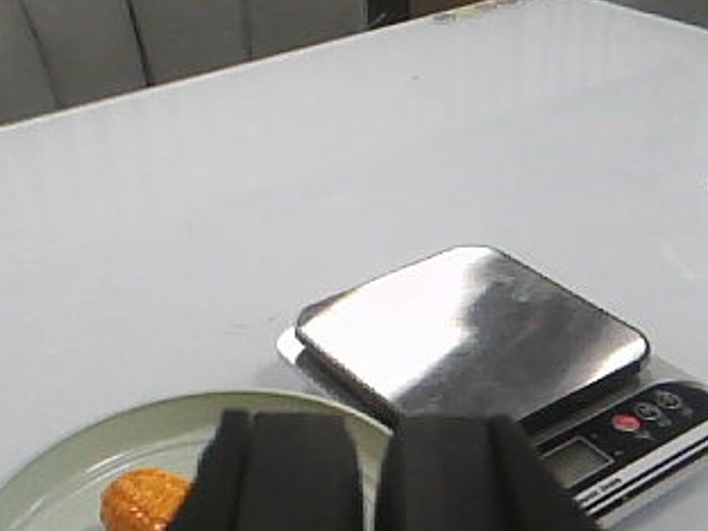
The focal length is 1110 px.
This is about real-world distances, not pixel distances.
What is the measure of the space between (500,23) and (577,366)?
646mm

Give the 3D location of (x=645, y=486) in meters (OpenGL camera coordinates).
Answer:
(0.125, -0.094, -0.478)

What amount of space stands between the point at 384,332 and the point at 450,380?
0.05m

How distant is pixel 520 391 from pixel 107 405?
0.21m

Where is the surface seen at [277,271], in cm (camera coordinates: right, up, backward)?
(-4.7, -0.3, -69.4)

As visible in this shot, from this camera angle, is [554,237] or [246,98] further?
[246,98]

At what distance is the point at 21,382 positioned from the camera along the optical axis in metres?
0.60

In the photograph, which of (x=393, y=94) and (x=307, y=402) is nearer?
(x=307, y=402)

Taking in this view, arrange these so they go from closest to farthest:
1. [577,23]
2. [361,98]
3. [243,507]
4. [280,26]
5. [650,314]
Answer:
[243,507]
[650,314]
[361,98]
[577,23]
[280,26]

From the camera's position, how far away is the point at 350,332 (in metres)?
0.56

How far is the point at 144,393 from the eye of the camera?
0.59 meters

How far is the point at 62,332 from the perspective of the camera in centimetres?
64.3

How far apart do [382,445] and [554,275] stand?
0.22 metres

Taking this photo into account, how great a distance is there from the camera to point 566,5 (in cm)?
114.9

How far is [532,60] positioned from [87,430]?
0.63 m

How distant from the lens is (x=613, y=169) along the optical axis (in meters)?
0.81

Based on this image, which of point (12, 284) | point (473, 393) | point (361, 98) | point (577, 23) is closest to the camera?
point (473, 393)

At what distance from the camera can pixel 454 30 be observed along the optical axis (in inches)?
42.87

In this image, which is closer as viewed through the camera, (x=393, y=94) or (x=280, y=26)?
(x=393, y=94)

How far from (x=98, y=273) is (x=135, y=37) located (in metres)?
0.64

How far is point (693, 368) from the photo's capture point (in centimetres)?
58.8

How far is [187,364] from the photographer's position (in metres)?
0.61

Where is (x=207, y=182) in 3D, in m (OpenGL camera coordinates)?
(-0.106, 0.060, -0.809)
